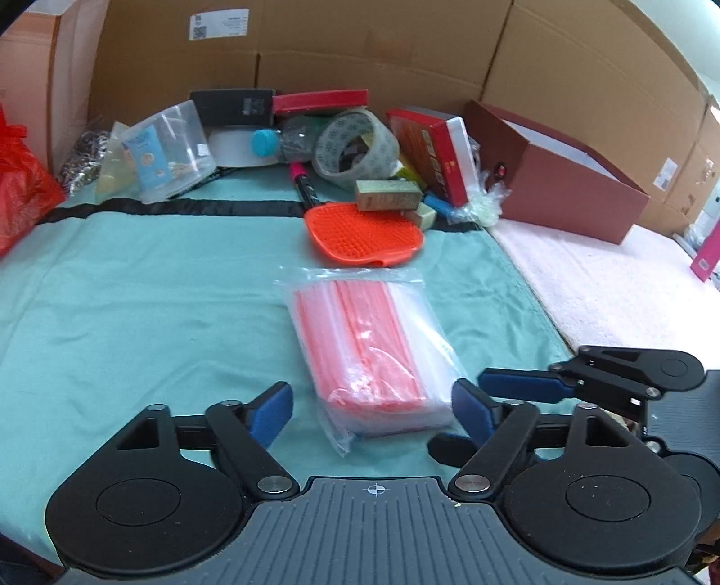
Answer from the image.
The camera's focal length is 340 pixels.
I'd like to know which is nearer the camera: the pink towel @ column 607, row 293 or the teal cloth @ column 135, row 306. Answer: the teal cloth
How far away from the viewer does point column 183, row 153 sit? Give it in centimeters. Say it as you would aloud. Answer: twenty-five centimetres
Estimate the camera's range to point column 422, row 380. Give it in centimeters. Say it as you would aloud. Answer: seventeen centimetres
